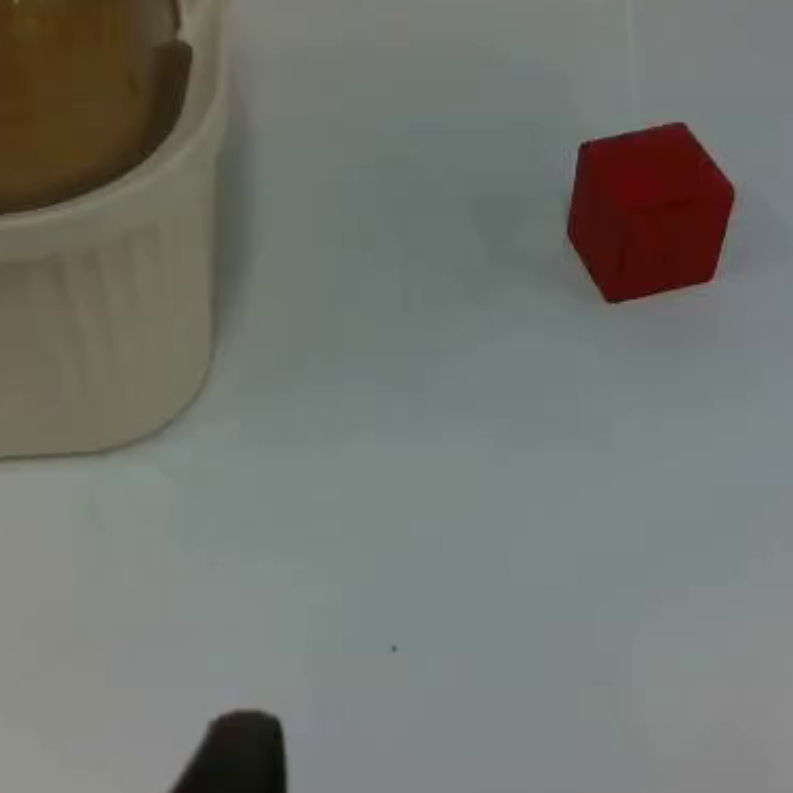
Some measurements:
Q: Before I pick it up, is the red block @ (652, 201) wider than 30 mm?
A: Yes.
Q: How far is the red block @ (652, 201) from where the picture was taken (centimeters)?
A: About 52.0 cm from the camera.
